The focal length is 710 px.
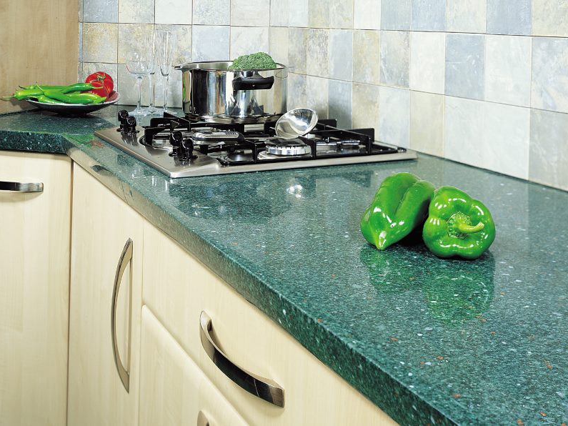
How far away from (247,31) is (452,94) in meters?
1.01

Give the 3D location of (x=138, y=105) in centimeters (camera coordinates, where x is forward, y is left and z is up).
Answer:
(224, 46, 34)

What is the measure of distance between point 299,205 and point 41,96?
4.16 ft

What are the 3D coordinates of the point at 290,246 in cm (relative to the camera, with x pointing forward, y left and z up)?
(91, -1, -4)

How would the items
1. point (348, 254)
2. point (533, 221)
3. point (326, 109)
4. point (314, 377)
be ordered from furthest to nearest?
point (326, 109) → point (533, 221) → point (348, 254) → point (314, 377)

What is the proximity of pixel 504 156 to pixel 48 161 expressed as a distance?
3.54 ft

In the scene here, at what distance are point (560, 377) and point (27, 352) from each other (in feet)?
5.10

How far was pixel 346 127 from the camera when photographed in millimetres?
1972

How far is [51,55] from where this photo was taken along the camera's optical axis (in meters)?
2.32

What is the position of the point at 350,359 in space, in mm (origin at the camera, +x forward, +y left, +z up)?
(614, -58, -127)

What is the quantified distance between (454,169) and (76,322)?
0.96m

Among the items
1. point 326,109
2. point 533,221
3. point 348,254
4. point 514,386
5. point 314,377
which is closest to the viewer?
point 514,386

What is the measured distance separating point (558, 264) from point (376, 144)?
32.2 inches

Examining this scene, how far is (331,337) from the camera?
0.64 m

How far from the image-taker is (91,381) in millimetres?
1593

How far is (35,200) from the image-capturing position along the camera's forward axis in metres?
1.78

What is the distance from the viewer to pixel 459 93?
1.53 m

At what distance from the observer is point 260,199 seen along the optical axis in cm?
117

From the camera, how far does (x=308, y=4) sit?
2.12 m

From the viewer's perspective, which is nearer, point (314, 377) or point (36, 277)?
point (314, 377)

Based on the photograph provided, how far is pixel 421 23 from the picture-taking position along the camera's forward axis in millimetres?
1638

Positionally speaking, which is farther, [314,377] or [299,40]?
[299,40]

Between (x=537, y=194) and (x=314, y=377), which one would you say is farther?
(x=537, y=194)
